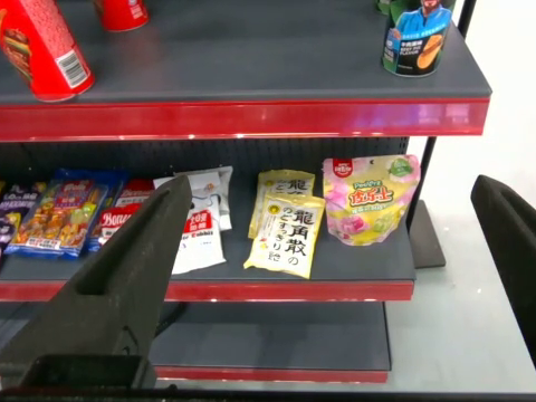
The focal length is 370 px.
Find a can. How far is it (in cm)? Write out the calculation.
Pixel: (26, 24)
Edge pixels: (7, 59), (64, 20)
Size in the image = sqrt((64 - 7)**2 + (59 - 20)**2) = 69 px
Actual size ~ 6.6 cm
Distance from the camera = focal length * actual size / size in the image = 370 * 6.6 / 69 = 35.4 cm
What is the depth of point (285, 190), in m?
0.86
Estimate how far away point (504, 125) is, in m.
1.77
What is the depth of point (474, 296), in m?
1.36
